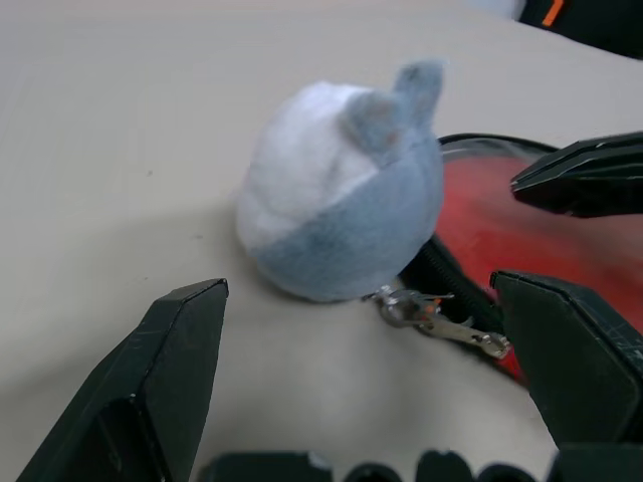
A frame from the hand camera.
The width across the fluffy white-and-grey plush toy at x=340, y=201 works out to 68 mm.
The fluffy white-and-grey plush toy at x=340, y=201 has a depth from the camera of 117 mm.
